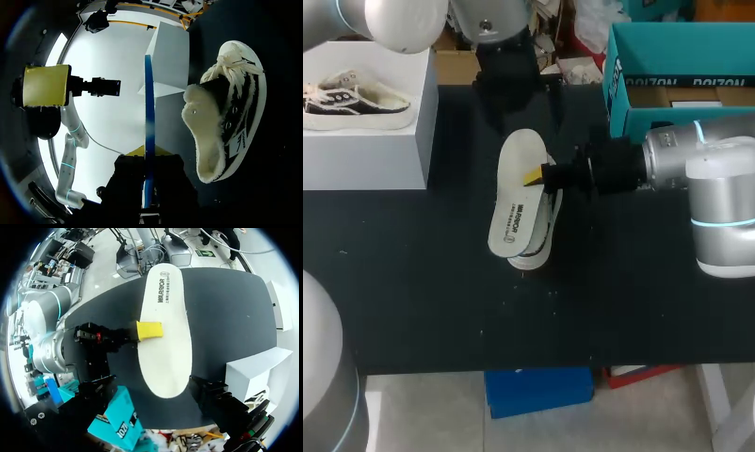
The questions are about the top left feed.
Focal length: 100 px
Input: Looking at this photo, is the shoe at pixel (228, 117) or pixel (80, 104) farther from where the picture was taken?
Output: pixel (80, 104)
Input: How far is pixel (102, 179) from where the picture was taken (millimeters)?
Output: 1315
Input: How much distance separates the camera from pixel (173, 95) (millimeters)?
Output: 428
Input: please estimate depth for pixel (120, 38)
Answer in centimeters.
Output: 128.2
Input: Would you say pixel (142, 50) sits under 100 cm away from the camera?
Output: No.
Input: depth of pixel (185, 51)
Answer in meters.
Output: 0.315
